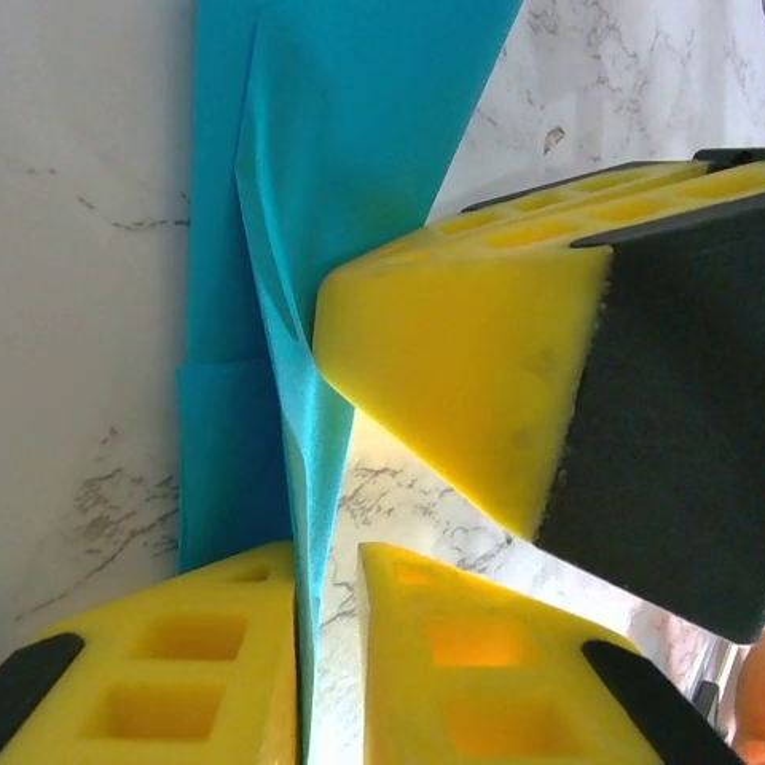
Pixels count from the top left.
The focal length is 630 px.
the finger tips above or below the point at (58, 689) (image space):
above
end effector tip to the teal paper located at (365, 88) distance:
0.075 metres
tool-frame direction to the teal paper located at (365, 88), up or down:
up
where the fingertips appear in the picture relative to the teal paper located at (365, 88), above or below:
below
